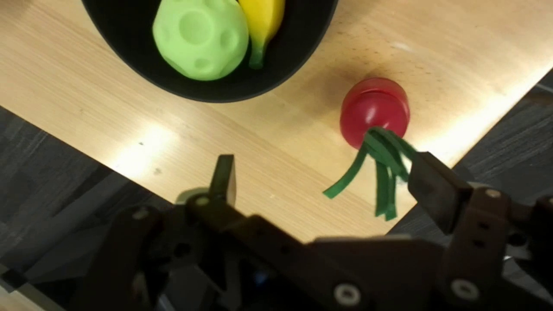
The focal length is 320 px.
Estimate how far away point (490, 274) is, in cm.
7.2
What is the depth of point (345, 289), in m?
0.069
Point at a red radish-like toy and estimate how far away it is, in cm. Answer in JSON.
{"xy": [375, 112], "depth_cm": 22.1}
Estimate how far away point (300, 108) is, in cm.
28.1
